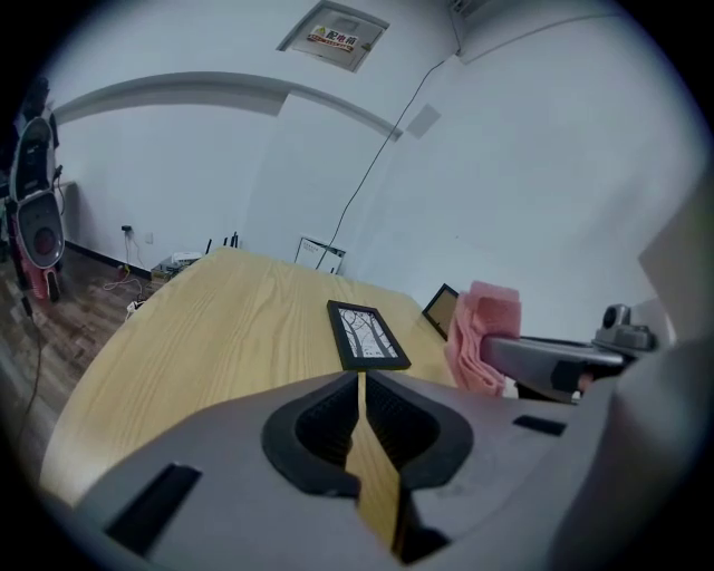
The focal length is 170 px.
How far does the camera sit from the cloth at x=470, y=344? 122 millimeters.
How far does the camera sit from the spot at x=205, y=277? 239 millimeters.
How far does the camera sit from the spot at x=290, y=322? 247 millimeters.
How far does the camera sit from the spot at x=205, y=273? 247 millimeters.
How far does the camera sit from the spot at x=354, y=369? 210 millimeters.
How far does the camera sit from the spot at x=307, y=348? 217 millimeters.
